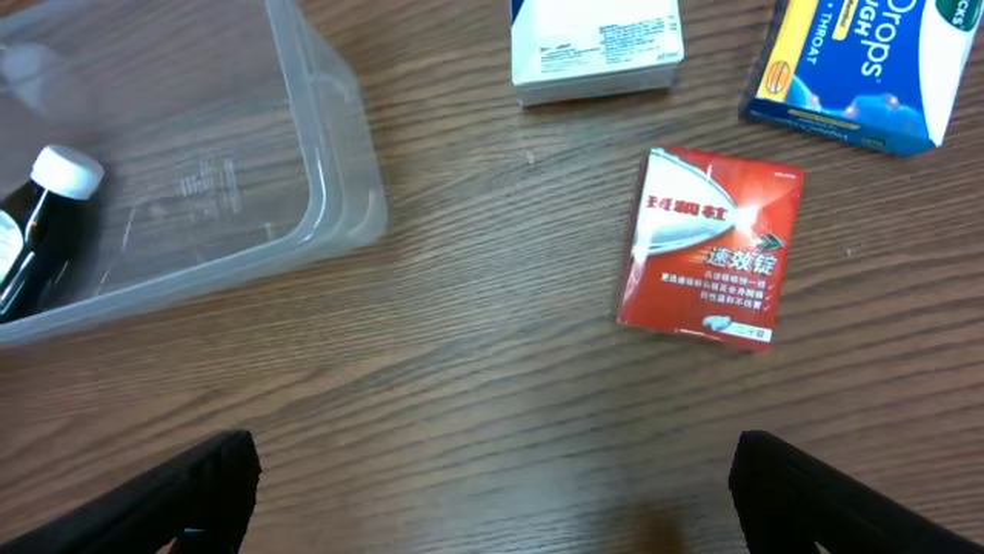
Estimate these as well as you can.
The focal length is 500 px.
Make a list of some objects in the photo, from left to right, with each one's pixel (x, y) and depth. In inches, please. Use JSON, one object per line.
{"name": "dark bottle", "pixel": [43, 222], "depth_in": 11.7}
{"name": "clear plastic container", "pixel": [234, 143], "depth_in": 12.2}
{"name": "white and blue box", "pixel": [561, 50], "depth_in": 9.4}
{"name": "red medicine box", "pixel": [709, 250], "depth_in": 9.2}
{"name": "white and blue box", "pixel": [884, 76], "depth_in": 8.7}

